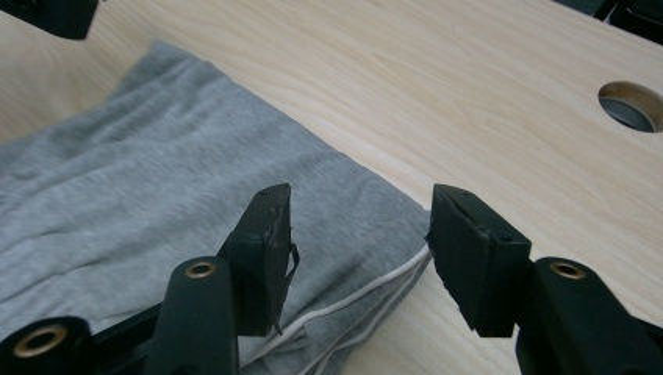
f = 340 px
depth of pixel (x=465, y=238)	7.9 centimetres
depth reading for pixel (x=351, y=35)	27.7 centimetres
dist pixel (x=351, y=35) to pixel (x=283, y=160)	14.3 centimetres
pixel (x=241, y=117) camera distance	21.4 centimetres
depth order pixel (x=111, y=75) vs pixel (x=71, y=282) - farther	pixel (x=111, y=75)
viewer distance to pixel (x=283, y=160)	19.6 centimetres
